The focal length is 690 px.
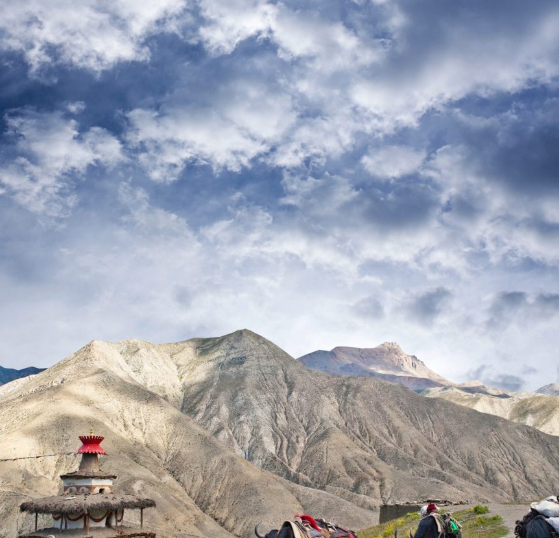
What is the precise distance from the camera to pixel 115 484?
71.5m

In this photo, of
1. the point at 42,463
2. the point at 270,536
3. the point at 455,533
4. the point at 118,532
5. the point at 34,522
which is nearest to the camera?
the point at 270,536

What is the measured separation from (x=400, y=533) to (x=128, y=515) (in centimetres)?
4193

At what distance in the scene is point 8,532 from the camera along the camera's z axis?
191 feet

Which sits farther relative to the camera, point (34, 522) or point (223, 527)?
point (223, 527)

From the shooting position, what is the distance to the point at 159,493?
7281 cm

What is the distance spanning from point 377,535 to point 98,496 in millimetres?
15420

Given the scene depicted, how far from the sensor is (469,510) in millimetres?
35962

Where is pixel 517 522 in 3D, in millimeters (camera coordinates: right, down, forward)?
(4219, 4505, 12302)

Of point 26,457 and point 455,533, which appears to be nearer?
point 455,533

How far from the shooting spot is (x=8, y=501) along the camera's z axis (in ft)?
205

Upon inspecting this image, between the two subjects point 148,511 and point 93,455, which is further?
point 148,511

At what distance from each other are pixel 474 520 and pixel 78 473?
22.4 metres

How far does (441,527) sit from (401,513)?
32.4 meters

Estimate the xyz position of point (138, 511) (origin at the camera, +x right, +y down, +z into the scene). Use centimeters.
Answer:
(-1373, 2358, 6610)

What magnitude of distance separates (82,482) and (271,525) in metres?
40.9

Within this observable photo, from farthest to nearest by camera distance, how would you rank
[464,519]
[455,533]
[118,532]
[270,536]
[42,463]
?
[42,463]
[118,532]
[464,519]
[455,533]
[270,536]

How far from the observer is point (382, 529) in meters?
37.2

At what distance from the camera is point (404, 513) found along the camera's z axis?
4726 centimetres

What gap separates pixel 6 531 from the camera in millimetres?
58304

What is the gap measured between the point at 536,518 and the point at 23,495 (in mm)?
62830

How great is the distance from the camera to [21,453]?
7513 cm

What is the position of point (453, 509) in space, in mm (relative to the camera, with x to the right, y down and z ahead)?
(10395, 14417, 41272)
